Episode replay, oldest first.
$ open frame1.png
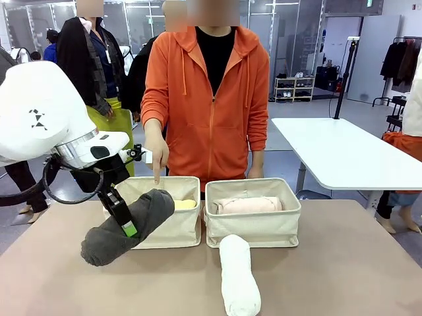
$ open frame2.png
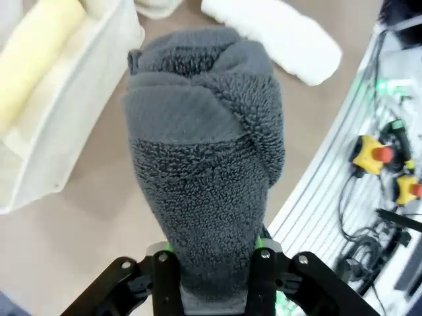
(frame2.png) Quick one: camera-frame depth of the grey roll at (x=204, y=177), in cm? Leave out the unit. 8.7
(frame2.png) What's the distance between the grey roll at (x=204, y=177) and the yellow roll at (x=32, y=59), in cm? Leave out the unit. 31.3
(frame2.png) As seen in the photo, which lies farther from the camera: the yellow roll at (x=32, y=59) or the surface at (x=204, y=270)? yellow roll at (x=32, y=59)
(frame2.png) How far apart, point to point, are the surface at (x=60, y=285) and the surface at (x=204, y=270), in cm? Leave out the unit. 38.4
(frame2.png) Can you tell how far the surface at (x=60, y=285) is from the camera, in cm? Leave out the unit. 32.6
